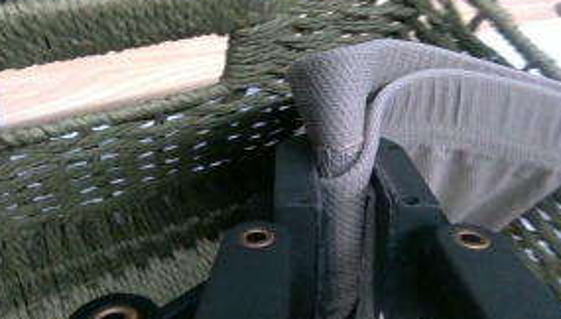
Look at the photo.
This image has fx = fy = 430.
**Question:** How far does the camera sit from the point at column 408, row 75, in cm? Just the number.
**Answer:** 11.1

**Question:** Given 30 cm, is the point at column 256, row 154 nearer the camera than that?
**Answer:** Yes

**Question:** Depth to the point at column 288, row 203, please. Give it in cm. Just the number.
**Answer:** 8.1

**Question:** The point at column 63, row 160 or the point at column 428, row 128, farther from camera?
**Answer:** point at column 63, row 160

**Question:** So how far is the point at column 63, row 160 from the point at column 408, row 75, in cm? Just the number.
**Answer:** 12.7

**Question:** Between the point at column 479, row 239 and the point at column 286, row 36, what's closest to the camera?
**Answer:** point at column 479, row 239

